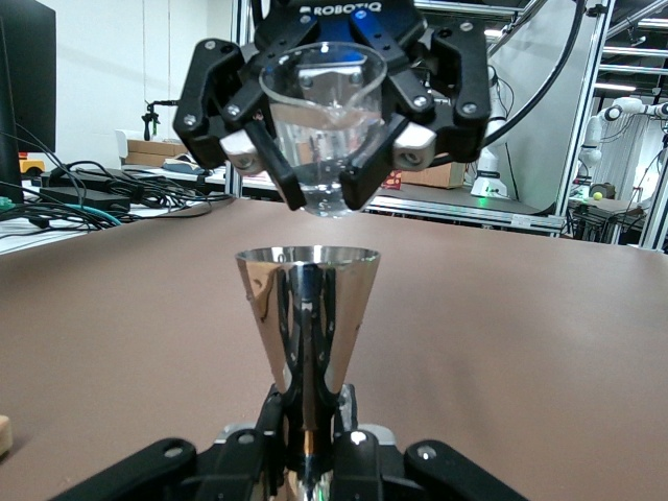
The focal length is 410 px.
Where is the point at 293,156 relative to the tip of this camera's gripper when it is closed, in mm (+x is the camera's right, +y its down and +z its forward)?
(-10, -108, 23)

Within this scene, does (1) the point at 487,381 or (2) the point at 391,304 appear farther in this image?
(2) the point at 391,304

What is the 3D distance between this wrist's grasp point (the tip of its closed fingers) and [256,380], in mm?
147

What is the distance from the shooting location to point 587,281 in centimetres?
67.8

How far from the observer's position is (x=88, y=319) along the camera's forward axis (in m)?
0.36

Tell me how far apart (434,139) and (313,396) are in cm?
12.7

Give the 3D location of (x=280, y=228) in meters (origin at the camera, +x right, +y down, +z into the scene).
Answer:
(-0.123, -0.057, 0.867)

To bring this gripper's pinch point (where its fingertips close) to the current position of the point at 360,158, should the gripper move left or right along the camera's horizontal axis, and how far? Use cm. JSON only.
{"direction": "right", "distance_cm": 2.0}

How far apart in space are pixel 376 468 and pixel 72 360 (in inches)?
11.21

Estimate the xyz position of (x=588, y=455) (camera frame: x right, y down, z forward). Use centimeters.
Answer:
(15.8, 12.7, 25.3)

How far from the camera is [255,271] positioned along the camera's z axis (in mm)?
110

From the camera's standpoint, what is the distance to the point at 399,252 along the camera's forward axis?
29.73 inches

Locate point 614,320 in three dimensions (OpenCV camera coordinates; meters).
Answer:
(0.345, 0.083, 0.500)

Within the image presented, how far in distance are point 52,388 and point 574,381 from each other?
1.308ft

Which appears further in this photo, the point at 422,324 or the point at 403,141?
the point at 422,324

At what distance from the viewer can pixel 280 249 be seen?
0.14 m

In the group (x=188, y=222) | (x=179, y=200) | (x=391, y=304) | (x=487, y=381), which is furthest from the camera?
(x=179, y=200)

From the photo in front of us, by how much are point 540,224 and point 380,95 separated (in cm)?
169.5

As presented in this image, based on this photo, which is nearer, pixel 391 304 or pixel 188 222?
pixel 391 304

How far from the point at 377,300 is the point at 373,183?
31.8 cm

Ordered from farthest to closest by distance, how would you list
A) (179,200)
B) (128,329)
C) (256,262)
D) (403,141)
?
(179,200)
(128,329)
(403,141)
(256,262)

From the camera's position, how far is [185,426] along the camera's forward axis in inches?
9.55

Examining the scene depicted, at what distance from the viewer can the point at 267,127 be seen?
0.661 ft

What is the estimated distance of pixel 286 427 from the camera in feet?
0.46

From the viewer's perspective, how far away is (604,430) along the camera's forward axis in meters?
0.28

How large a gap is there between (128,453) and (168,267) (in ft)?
1.13

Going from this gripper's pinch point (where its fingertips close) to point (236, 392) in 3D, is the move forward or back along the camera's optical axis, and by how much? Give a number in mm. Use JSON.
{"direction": "forward", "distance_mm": 116}
